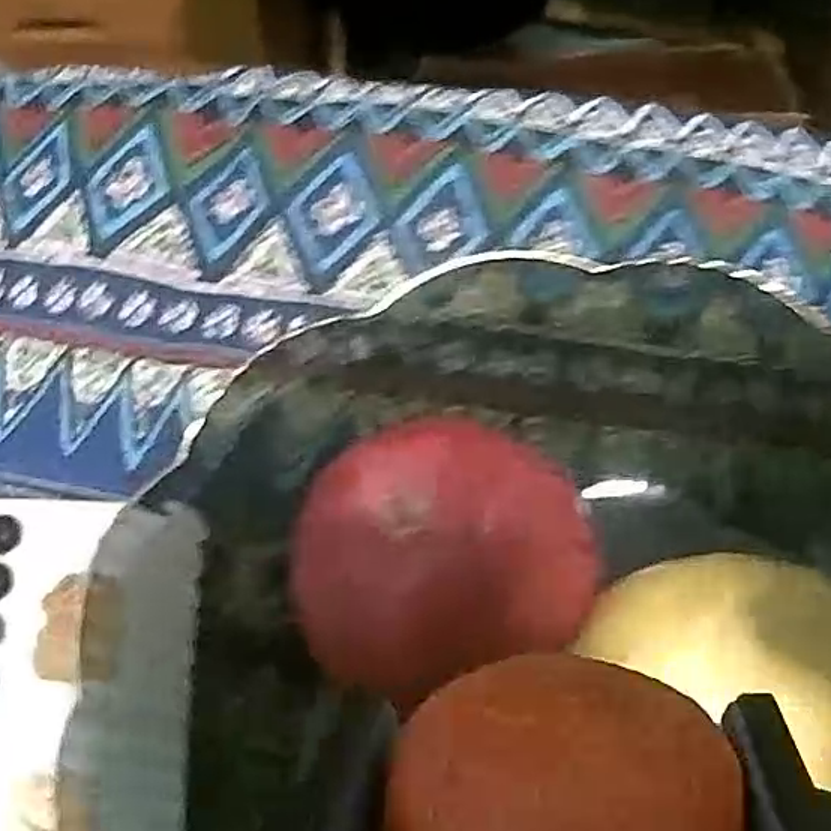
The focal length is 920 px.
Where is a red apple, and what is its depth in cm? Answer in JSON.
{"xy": [444, 552], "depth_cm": 18.8}
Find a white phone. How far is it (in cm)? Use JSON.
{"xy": [2, 665], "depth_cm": 21.2}
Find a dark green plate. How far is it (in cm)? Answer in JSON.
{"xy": [647, 305], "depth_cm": 24.8}
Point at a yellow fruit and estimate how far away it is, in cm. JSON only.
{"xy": [752, 650], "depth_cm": 18.5}
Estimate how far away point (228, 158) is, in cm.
27.6
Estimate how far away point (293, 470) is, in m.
0.25
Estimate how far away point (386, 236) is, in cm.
27.8
